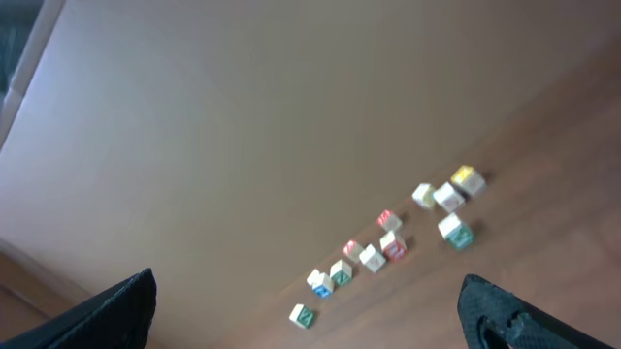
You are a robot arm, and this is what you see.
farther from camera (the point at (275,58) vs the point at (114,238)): The point at (114,238)
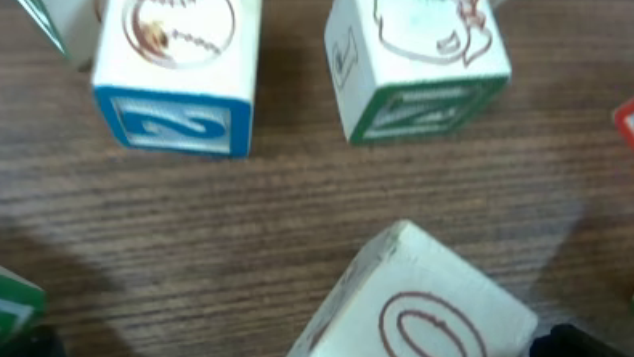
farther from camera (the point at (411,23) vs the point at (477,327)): The point at (411,23)
